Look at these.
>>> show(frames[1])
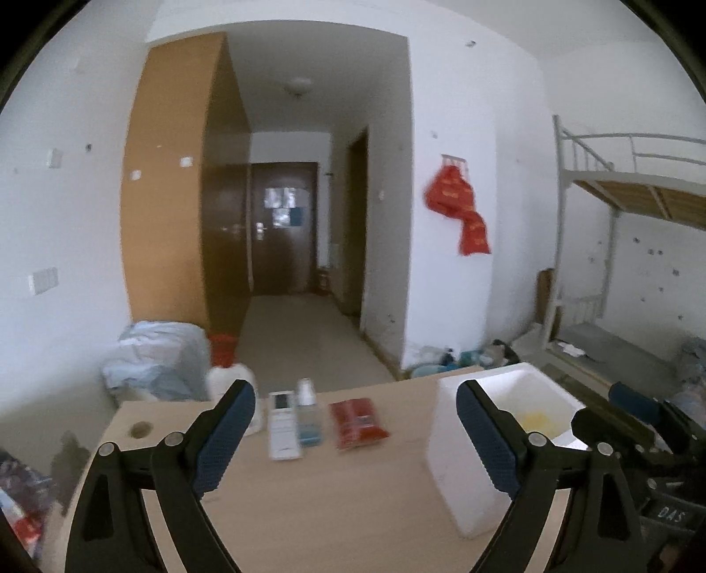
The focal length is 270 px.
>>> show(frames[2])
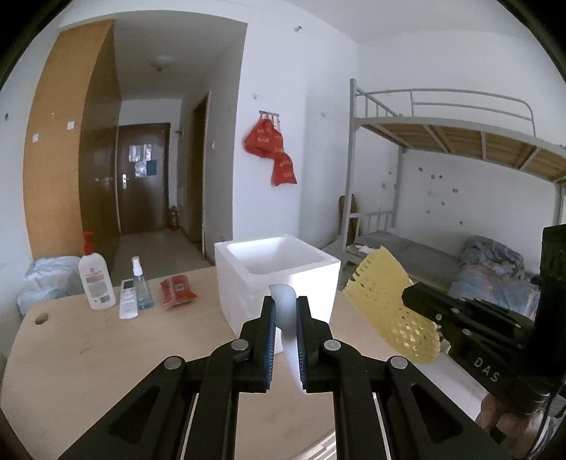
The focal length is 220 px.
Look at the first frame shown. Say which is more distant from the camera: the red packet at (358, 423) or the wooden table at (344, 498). The red packet, I'd say.
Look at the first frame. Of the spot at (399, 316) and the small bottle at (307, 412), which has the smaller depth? The small bottle at (307, 412), by the look of it.
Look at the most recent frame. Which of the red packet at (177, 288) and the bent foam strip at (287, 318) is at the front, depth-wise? The bent foam strip, it seems.
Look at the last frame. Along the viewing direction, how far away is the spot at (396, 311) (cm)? 14.7 cm from the camera.
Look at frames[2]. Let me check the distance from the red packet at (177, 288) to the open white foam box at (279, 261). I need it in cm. 25.2 cm or so.
